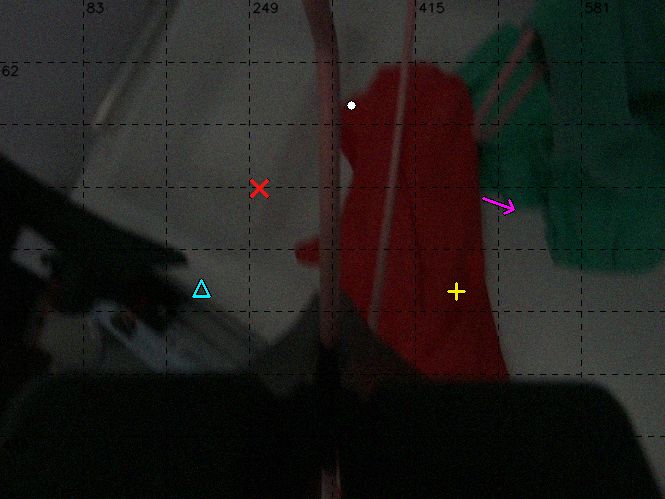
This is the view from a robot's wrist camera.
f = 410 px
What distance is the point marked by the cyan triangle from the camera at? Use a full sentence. From the lens, the point marked by the cyan triangle is about 59.1 cm away.
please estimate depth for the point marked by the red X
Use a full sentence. The distance between the lens and the point marked by the red X is 57.6 cm.
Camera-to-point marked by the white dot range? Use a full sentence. The distance from the camera to the point marked by the white dot is 52.8 cm.
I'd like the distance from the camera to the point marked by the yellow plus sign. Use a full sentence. The depth of the point marked by the yellow plus sign is 42.8 cm.
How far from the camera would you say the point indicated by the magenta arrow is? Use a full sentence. The point indicated by the magenta arrow lies at roughly 45.3 cm from the camera.
